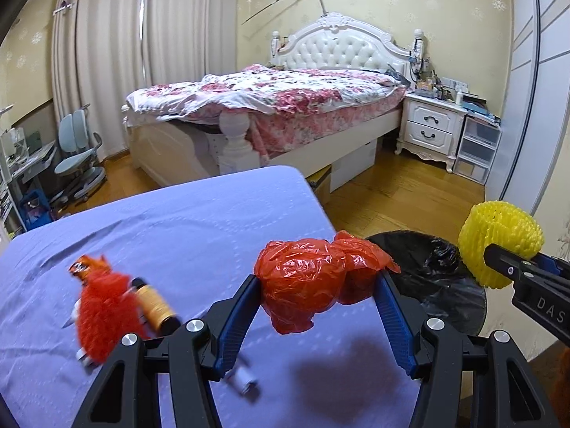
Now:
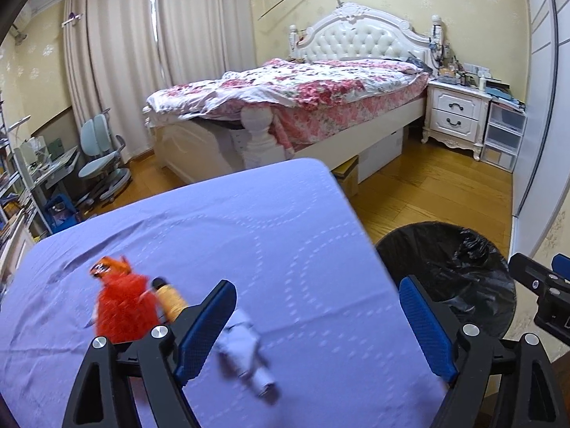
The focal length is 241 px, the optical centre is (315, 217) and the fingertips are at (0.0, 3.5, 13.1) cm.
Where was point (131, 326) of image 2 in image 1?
[113, 325]
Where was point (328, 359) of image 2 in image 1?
[307, 358]
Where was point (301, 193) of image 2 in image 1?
[278, 199]
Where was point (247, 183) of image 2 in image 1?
[224, 187]
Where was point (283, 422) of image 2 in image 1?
[266, 420]
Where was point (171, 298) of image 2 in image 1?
[152, 297]
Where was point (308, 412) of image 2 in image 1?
[289, 409]
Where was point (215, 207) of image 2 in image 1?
[193, 209]
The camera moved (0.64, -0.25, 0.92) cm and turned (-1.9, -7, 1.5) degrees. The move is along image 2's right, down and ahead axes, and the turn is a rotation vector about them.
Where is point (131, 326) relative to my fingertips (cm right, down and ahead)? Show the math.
Same point in image 1: (113, 325)
Lens distortion: too large to triangulate
Depth by eye ~ 11.5 cm
Right of the camera ~ -12.5 cm
Down from the camera ~ 7.4 cm
From the fingertips = (right, down, depth) - fingertips = (-12.5, 7.4, 11.5) - (0.0, 3.5, 13.1) = (-12.5, 3.9, -1.6) cm
Is that point where the fingertips would close? no
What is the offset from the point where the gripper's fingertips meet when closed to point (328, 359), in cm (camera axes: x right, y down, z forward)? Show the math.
Same point in image 1: (307, 358)
Lens distortion: too large to triangulate
Depth by eye ~ 14.4 cm
Right of the camera ~ 0.9 cm
Down from the camera ~ 9.7 cm
From the fingertips = (right, down, depth) - fingertips = (0.9, 9.7, 14.4) - (0.0, 3.5, 13.1) = (0.9, 6.2, 1.3) cm
Is that point where the fingertips would close? no
